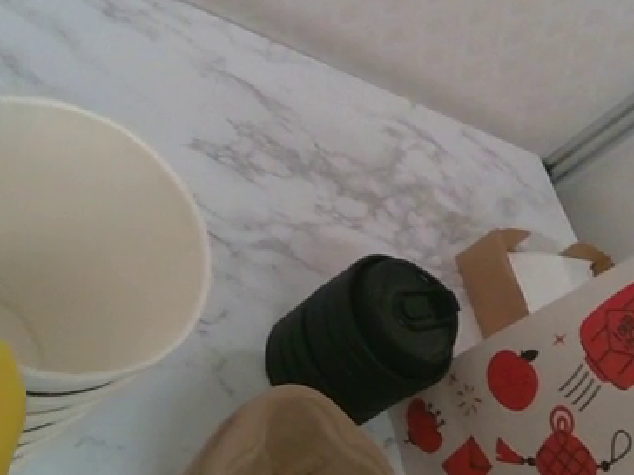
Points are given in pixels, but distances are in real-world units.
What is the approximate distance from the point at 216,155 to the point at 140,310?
1.063ft

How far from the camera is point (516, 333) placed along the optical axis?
0.429 meters

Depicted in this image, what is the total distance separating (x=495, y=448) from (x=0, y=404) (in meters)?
0.385

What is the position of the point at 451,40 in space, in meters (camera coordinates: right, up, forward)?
(0.152, 0.220, 0.740)

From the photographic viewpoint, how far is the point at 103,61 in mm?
509

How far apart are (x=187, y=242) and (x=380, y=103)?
0.548 metres

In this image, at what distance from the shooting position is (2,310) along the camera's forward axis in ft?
0.907

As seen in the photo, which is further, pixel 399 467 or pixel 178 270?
pixel 399 467

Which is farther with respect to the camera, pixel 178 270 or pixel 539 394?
pixel 539 394

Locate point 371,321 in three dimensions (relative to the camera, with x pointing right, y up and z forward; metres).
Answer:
(0.032, -0.048, 0.401)

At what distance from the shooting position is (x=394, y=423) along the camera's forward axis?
49.8cm

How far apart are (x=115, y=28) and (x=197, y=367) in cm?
28.0

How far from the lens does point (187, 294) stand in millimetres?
208

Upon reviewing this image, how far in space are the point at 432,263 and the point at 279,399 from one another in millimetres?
310

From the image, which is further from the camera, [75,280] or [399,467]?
[399,467]

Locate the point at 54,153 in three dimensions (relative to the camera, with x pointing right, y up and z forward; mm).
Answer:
(-80, 26, 213)

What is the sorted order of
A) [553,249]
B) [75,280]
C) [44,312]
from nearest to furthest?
[75,280] < [44,312] < [553,249]

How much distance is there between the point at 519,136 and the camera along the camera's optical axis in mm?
916

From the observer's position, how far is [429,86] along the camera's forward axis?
798 millimetres

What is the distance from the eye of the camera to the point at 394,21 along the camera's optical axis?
2.299 feet

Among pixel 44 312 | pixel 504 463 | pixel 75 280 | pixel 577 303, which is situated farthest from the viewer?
pixel 504 463

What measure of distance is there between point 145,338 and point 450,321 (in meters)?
0.267

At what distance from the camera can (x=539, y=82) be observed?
0.829m
